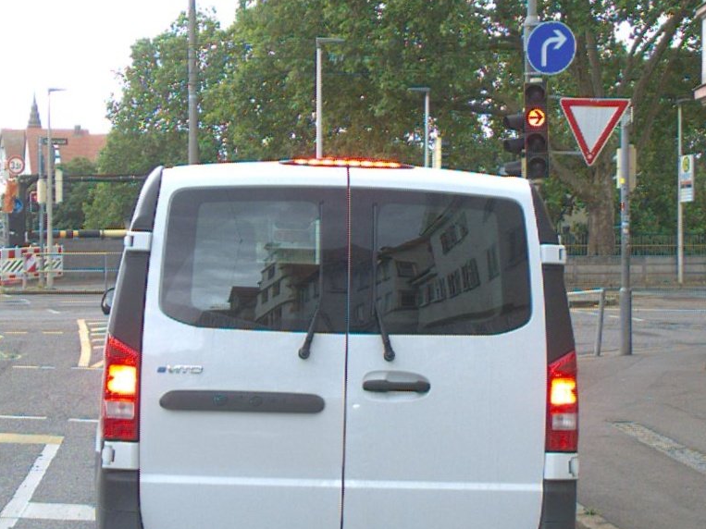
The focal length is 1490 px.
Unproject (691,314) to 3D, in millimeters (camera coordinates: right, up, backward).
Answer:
(6494, -921, -29219)

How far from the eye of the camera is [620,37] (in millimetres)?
44986

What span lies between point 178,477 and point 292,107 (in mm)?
39733

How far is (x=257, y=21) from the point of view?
47274 millimetres

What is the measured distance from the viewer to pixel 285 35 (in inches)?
1811

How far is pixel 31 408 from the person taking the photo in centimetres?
1375

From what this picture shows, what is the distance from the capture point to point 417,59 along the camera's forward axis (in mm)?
42888

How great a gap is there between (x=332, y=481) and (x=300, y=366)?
0.42 m

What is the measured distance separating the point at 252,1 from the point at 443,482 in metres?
40.0

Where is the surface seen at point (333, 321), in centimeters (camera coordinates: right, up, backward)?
(-7, -20, -543)

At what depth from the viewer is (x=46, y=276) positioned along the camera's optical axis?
153 feet

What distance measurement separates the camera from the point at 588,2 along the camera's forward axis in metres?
43.8

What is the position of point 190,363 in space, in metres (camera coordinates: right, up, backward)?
(-0.59, -0.34, -5.39)

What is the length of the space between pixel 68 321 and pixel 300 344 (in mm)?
21777

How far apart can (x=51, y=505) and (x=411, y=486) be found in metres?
4.11

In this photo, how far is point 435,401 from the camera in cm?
547

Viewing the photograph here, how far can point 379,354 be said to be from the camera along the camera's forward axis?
543cm

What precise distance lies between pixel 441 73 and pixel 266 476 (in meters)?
37.7
